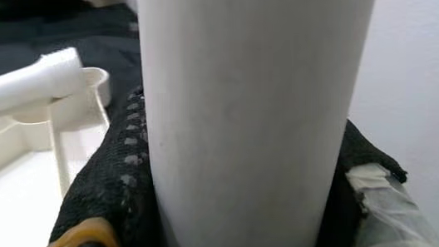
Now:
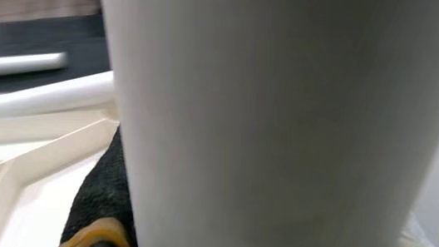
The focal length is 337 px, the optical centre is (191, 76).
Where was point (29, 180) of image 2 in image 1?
out of view
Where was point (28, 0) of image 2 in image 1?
out of view
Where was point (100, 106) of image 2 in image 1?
[7, 110]
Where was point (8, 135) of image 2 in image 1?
out of view
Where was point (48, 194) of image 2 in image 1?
out of view
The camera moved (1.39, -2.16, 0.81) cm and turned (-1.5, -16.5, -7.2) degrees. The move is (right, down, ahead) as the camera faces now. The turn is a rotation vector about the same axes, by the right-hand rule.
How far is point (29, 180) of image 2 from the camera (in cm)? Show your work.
Same point in image 1: out of view, so can't triangulate
Depth by eye ~ 28.4 cm
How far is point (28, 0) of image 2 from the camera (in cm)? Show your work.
Same point in image 1: out of view, so can't triangulate
Depth by eye ~ 95.5 cm
